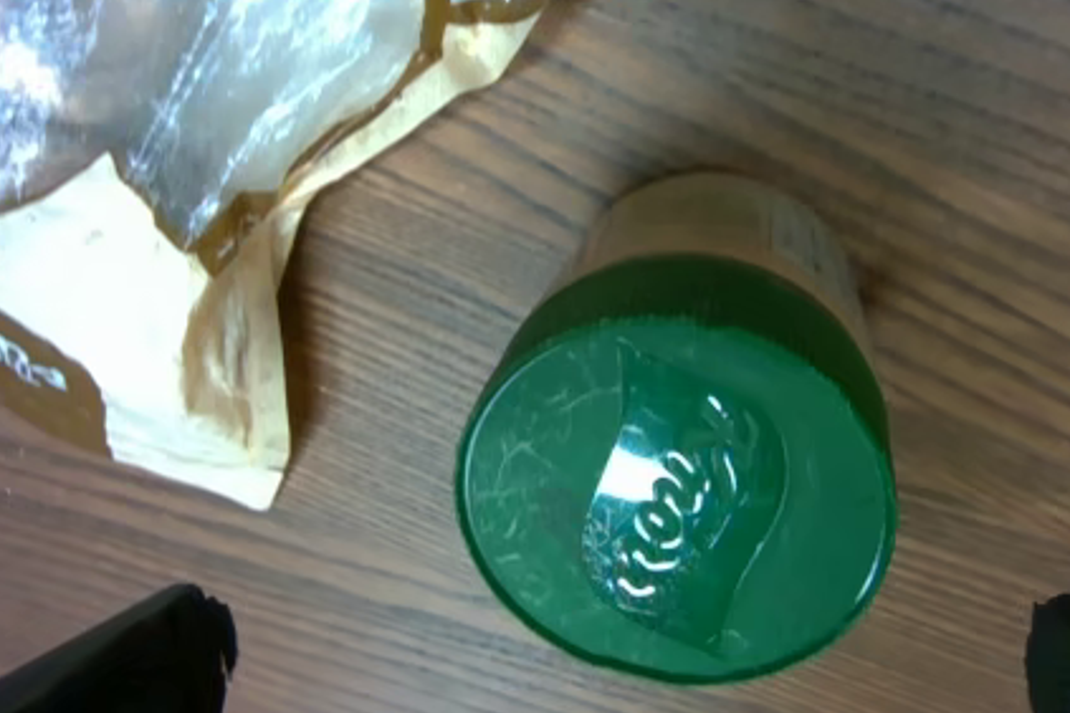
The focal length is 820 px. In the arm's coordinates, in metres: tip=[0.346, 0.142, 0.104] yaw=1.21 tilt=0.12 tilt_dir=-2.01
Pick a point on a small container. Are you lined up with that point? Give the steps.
Small container: pixel (679, 466)
Going straight down, the gripper lands at: (666, 504)
Gap right in the image ≈ 0.002 m
Gap up in the image ≈ 0.006 m
Image right, in the arm's axes = (cos(yaw), sin(yaw)) = (cos(1.21), sin(1.21)) = (0.353, 0.936)
Image up, in the arm's axes = (-sin(yaw), cos(yaw)) = (-0.936, 0.353)
Move = gap right * image right + gap up * image up = 0.002 * (0.353, 0.936) + 0.006 * (-0.936, 0.353) = (-0.005, 0.004) m
Goal = tip + move = (0.346, 0.142) + (-0.005, 0.004) = (0.341, 0.146) m
Length of the move = sqrt((-0.005)^2 + 0.004^2) = 0.006 m
Lined up (within 0.02 m)? 0.006 < 0.02, so yes
